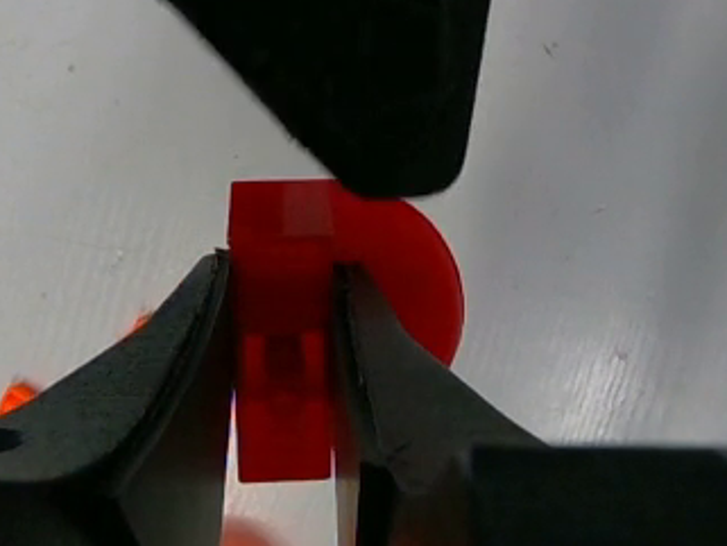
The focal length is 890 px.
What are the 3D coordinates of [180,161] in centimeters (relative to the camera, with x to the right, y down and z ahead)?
(-6.9, -4.2, 32.9)

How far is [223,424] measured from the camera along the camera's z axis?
0.082m

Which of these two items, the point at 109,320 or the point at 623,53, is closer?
the point at 623,53

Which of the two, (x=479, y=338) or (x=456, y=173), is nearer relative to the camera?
(x=456, y=173)

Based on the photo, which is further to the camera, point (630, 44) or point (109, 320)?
point (109, 320)

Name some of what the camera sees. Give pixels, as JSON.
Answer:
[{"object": "small red lego", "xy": [281, 381]}]

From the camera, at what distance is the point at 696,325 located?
313 millimetres

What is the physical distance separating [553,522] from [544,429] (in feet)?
0.972

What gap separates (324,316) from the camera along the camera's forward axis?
11.5 centimetres

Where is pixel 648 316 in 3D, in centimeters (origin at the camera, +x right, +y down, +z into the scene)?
(9.8, 1.4, 31.5)

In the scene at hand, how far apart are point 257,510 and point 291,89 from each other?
0.160 ft

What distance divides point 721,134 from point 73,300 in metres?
0.243

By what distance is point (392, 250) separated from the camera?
14.9 centimetres

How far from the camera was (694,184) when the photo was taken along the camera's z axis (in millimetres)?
310

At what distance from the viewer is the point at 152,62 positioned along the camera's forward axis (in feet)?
1.073

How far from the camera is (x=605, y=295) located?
31.6cm

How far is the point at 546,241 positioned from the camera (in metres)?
0.316
